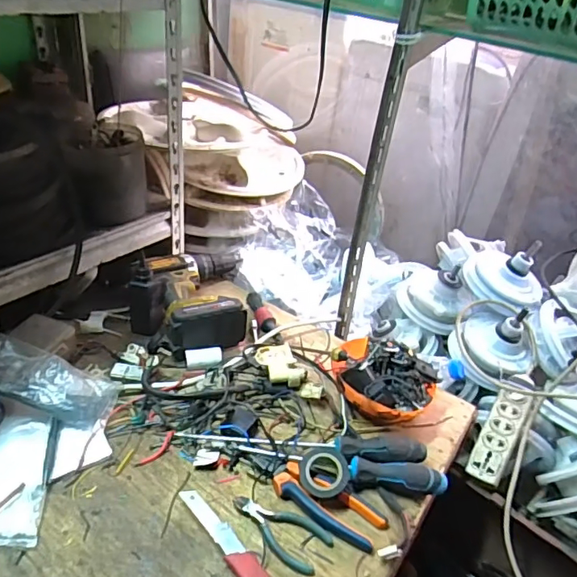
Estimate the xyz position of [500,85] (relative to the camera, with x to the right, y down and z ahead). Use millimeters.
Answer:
(487, -467, 1184)

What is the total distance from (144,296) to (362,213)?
1.157ft

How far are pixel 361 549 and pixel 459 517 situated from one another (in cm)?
31.3

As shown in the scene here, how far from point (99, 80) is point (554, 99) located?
985mm

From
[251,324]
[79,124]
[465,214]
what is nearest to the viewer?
[251,324]

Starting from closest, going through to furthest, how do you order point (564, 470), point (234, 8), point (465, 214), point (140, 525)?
point (140, 525) → point (564, 470) → point (465, 214) → point (234, 8)

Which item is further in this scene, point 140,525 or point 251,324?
point 251,324

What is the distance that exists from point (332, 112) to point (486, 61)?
0.42m

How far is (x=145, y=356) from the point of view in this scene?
28.79 inches

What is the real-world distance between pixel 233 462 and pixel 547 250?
0.75 metres

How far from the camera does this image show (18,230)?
30.20 inches

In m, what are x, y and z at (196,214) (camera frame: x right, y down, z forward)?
(-0.195, -0.156, 1.085)

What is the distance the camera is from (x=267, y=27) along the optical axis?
151.0 cm

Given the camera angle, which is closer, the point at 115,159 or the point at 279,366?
the point at 279,366

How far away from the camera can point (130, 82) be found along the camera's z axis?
118.9 cm

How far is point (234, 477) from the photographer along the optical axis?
61.9 cm

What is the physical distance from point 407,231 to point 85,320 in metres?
0.86

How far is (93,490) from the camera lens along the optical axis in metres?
0.59

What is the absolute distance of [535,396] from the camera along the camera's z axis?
77.4cm

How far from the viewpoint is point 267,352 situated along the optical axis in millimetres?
755

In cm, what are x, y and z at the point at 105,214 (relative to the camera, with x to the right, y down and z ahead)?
(-30.7, -12.4, 86.6)

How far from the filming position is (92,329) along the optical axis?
799 millimetres

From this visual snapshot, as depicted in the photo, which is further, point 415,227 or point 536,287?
point 415,227
